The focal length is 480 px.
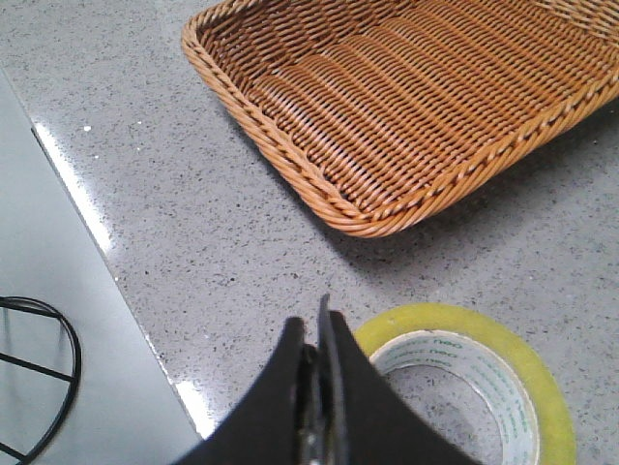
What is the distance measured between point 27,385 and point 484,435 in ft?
3.975

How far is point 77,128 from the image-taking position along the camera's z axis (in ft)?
1.310

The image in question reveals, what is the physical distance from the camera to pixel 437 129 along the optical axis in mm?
361

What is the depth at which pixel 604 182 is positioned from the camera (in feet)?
1.103

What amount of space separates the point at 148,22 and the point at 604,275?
44.7 cm

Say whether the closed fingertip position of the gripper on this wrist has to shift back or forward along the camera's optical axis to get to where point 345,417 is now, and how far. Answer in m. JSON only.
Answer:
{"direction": "back", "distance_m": 0.044}

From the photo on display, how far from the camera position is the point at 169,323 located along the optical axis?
0.982 ft

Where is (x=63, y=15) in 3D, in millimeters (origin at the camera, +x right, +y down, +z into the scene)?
(-248, -210, 490)

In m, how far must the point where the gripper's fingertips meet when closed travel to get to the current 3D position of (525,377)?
0.150

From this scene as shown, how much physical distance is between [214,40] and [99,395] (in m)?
0.998

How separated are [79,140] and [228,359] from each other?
0.752 ft

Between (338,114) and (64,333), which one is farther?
(64,333)

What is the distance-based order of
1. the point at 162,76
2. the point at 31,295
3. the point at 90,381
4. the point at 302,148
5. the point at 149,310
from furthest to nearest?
1. the point at 31,295
2. the point at 90,381
3. the point at 162,76
4. the point at 302,148
5. the point at 149,310

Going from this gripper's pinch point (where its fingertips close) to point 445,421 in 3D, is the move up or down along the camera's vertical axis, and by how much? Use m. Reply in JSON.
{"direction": "down", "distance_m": 0.076}

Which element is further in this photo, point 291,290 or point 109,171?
point 109,171

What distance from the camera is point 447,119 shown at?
36.6 cm

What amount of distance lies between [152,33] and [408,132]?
0.274 metres

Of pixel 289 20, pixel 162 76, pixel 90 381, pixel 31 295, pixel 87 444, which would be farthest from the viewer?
pixel 31 295

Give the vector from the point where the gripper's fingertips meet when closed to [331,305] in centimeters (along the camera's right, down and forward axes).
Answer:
(1.3, 2.1, 18.2)

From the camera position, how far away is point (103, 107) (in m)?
0.411

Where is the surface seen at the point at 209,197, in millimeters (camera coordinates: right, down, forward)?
(-71, -18, 351)

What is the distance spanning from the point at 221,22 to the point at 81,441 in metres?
1.031

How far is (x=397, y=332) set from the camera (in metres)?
0.237

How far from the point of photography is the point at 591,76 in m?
0.380

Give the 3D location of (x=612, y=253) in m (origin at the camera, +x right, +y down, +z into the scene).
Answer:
(0.195, 0.020, 0.306)

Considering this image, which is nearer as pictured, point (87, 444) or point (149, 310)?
point (149, 310)

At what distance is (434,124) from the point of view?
14.33 inches
